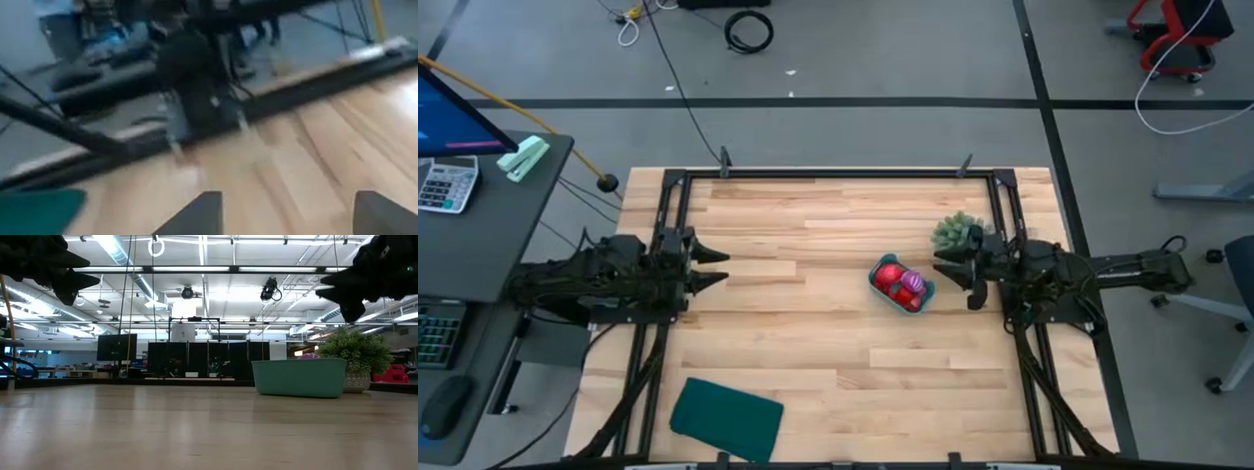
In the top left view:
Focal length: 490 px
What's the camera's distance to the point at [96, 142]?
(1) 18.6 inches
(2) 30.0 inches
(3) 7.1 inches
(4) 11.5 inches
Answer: 2
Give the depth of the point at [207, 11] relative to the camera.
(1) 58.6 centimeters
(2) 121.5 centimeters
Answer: 1
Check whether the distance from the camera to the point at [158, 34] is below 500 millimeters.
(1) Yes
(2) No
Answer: 2
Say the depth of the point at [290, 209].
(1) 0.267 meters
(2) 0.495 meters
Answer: 2
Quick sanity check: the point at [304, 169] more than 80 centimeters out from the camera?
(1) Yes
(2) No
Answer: 2
